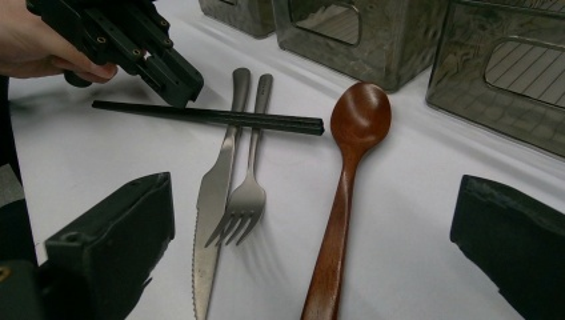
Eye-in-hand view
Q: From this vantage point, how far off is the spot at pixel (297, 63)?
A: Roughly 11.4 inches.
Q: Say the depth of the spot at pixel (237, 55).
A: Roughly 12.7 inches.
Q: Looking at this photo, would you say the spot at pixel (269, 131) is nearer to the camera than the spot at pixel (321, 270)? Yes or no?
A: No.
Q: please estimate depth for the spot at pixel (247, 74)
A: Roughly 11.0 inches.
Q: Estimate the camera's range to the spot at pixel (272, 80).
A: Roughly 10.7 inches.
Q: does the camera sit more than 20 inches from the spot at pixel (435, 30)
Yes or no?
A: No.
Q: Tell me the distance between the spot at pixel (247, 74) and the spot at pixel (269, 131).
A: Roughly 3.4 inches.
